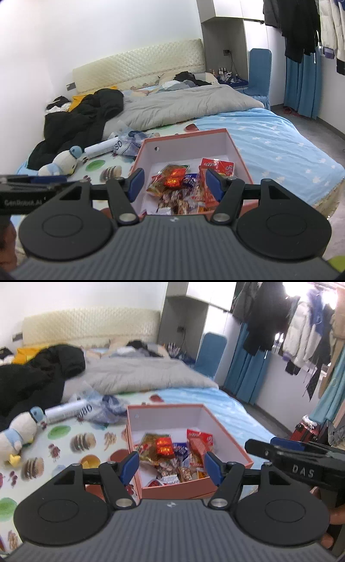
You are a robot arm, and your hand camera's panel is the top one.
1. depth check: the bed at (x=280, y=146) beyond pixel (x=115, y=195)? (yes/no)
yes
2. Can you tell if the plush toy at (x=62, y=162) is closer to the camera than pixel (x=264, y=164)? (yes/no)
no
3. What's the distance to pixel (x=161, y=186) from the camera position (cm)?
46.0 cm
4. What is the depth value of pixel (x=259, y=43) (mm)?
1527 mm
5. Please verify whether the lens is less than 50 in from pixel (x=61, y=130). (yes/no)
yes
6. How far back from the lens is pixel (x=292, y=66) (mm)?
1612 mm
